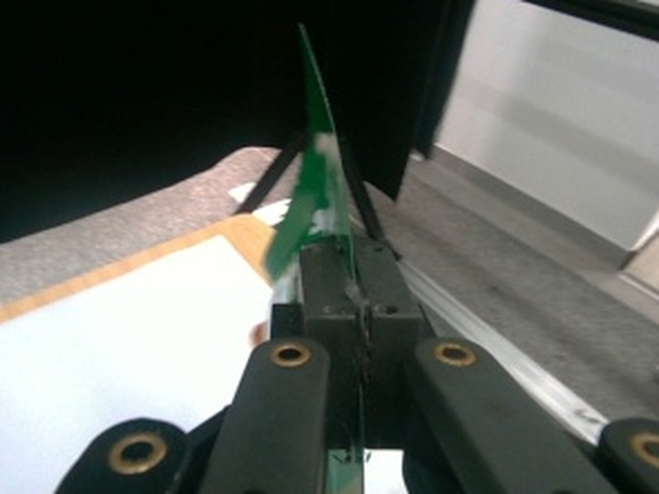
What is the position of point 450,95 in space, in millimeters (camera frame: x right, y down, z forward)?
(431, -546, 1774)

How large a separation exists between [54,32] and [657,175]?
1.540m

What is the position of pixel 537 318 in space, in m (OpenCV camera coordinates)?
(0.574, 0.199, 1.384)

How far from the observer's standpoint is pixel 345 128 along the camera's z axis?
1.496 metres

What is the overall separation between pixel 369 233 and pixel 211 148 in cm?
54.1

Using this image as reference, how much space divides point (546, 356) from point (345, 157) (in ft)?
2.567

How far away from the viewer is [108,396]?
37.3 cm

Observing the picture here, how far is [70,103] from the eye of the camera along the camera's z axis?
108.1 centimetres

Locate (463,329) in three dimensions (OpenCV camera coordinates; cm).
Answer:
(35.5, 22.1, 132.1)

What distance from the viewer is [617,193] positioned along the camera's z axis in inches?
57.95

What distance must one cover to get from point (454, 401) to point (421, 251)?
1.509 m

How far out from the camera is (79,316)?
1.400 feet

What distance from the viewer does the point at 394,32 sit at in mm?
1211

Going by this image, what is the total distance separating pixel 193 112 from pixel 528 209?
1149 millimetres

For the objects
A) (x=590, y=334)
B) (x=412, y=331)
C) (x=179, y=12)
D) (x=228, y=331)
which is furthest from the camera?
(x=590, y=334)

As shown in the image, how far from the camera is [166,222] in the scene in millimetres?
1554

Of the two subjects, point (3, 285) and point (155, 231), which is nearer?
point (3, 285)

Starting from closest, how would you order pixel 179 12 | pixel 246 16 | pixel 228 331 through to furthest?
1. pixel 228 331
2. pixel 179 12
3. pixel 246 16

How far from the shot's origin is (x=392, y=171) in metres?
1.478

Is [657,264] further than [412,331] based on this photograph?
Yes

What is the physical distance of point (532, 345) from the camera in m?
1.313

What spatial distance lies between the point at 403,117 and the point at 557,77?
50.5 cm
